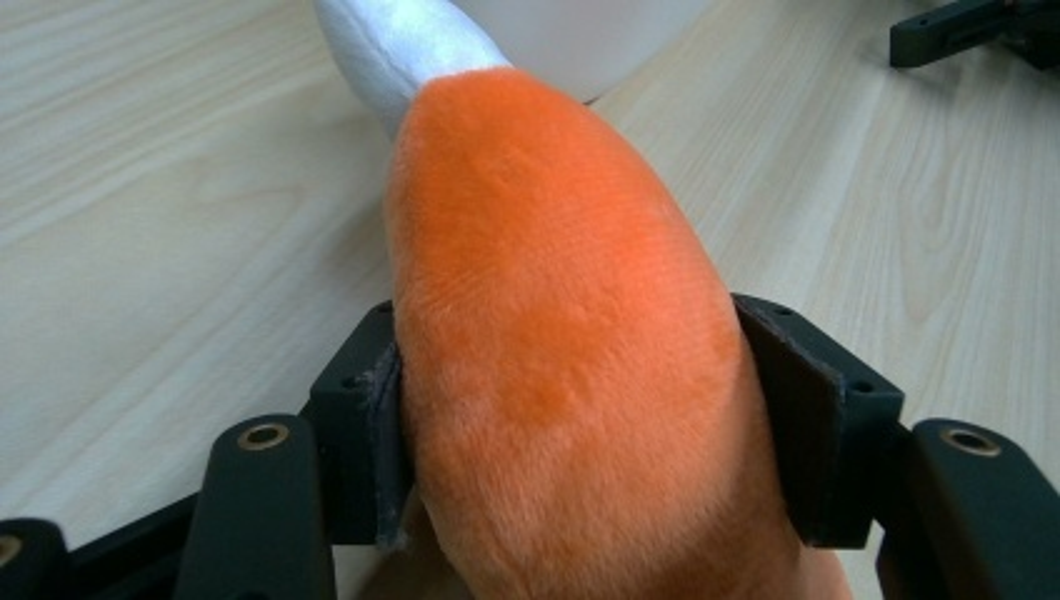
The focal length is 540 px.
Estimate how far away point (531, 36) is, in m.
0.14
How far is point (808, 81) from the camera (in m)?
0.23
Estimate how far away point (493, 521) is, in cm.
6.8
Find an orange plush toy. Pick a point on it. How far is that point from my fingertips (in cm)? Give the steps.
Where the fingertips would meet: at (576, 336), depth ≈ 11.4 cm
Orange plush toy: at (583, 408), depth ≈ 6.9 cm
Ahead = object depth - fingertip depth = 6.9 - 11.4 = -4.5 cm
Right of the fingertips ≈ -0.3 cm
Down from the fingertips ≈ 0.6 cm
Straight-line distance = √(ahead² + right² + down²) = √((-4.5)² + (-0.3)² + 0.6²) = 4.5 cm
